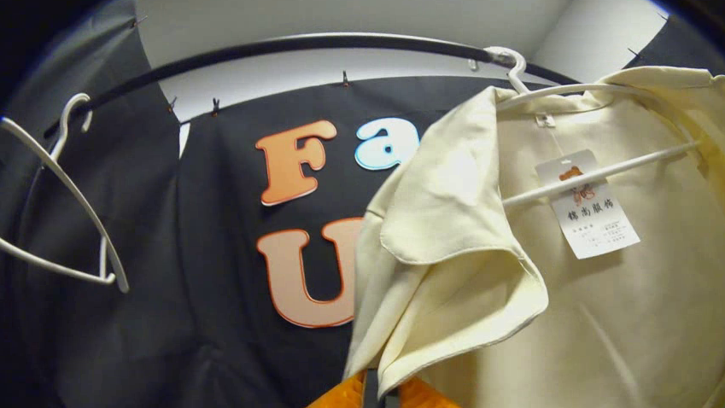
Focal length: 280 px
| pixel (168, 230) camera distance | 71.2 centimeters. |
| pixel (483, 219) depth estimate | 12.7 centimeters. |
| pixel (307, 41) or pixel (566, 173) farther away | Pixel (307, 41). |
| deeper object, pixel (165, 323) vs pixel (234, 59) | Pixel (165, 323). |
